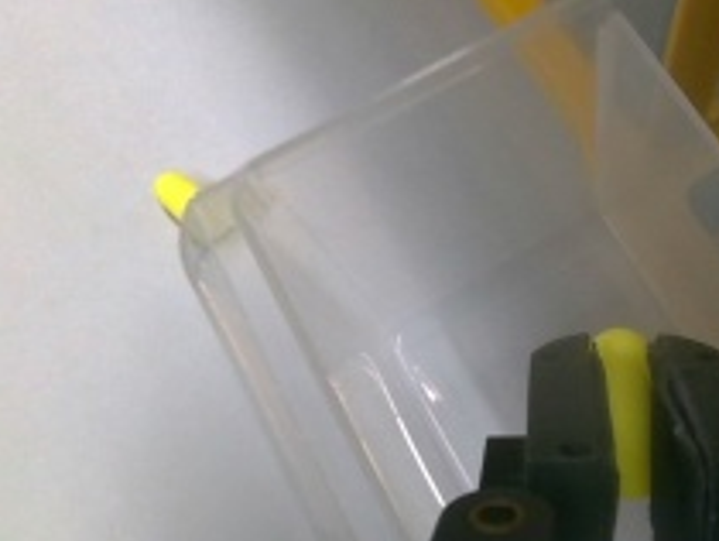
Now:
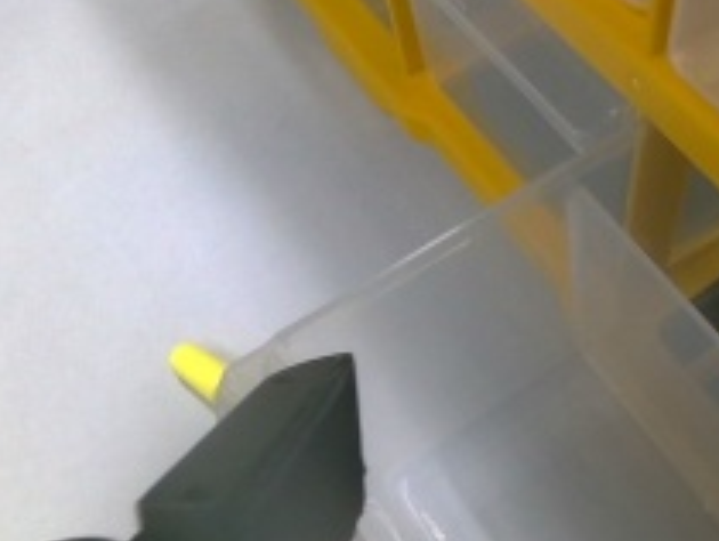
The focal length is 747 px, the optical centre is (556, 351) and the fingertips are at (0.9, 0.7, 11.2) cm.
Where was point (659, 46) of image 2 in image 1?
out of view
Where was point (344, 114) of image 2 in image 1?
out of view
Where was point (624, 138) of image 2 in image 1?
out of view
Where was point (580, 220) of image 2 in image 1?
[612, 54]
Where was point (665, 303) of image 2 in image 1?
[702, 159]
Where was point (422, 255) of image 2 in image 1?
[425, 79]
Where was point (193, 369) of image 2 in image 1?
[176, 199]
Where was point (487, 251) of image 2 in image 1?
[501, 83]
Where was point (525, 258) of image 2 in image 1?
[544, 96]
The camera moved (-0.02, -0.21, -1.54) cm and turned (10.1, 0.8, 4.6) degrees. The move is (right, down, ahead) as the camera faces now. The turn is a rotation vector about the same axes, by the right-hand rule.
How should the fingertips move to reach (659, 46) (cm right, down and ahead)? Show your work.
Same point in image 1: out of view, so can't triangulate
Depth by eye ≈ 13.2 cm
Right of the camera = (x - centre x) * depth / focal length = (659 - 556) * 13.2 / 747 = 1.8 cm
Down from the camera = (y - centre y) * depth / focal length = (46 - 351) * 13.2 / 747 = -5.4 cm
From the fingertips = (right, down, depth) - fingertips = (1.8, -5.4, 13.2) - (0.9, 0.7, 11.2) = (0.9, -6.1, 2.0) cm
If I closed now, would that point be between the fingertips? no
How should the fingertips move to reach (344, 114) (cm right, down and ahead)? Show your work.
Same point in image 1: out of view, so can't triangulate
Depth by eye ≈ 28.8 cm
Right of the camera = (x - centre x) * depth / focal length = (344 - 556) * 28.8 / 747 = -8.2 cm
Down from the camera = (y - centre y) * depth / focal length = (114 - 351) * 28.8 / 747 = -9.1 cm
From the fingertips = (right, down, depth) - fingertips = (-8.2, -9.1, 28.8) - (0.9, 0.7, 11.2) = (-9.1, -9.8, 17.6) cm
If I closed now, would that point be between the fingertips? no
